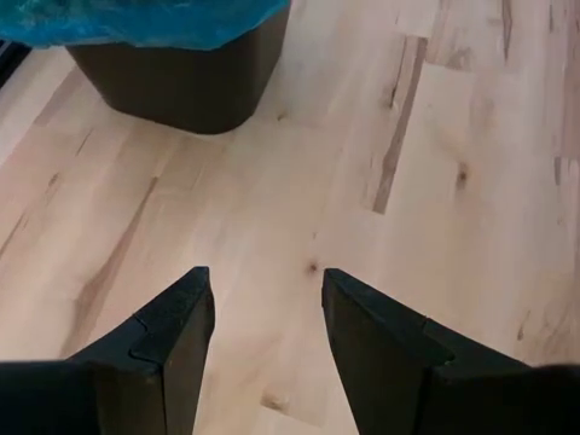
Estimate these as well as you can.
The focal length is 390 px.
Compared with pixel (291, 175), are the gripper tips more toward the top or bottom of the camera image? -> bottom
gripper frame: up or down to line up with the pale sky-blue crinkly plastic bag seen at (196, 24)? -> up
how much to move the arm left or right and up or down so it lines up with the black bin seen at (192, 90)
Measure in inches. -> left: 1.6 in, then up: 1.9 in
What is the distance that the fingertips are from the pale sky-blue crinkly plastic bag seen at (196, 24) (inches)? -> 5.7 in
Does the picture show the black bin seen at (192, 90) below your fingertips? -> no
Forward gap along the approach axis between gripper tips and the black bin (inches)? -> 7.9 in
